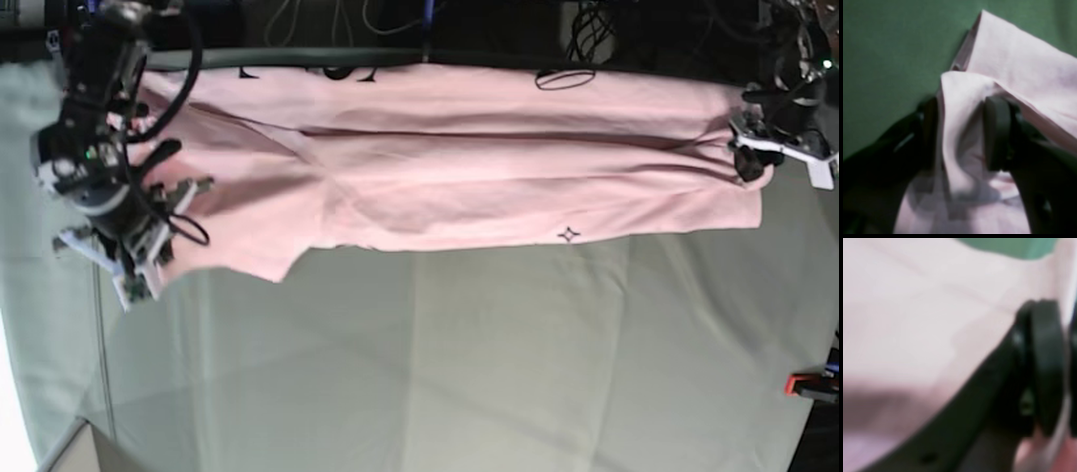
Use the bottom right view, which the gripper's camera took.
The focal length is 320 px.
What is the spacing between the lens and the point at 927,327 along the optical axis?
0.560 feet

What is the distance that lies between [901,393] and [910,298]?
0.153ft

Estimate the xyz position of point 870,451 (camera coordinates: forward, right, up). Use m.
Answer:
(0.175, -0.040, -0.046)

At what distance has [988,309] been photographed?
0.170 meters

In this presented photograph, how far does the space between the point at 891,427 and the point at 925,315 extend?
5.6 centimetres

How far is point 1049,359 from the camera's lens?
0.092m

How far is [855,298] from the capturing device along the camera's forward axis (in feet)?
0.568

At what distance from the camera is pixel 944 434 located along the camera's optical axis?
0.227ft

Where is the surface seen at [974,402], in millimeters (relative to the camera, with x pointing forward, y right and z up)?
(77, 4, -11)

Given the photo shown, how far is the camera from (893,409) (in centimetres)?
16.9

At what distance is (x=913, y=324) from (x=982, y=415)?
106 mm

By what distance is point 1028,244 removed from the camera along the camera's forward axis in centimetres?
18.5

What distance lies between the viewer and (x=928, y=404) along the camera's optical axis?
166mm

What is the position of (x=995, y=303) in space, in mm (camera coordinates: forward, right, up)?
(170, 19, 27)

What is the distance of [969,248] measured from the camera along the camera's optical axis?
18.5cm

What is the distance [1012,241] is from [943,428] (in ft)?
0.471
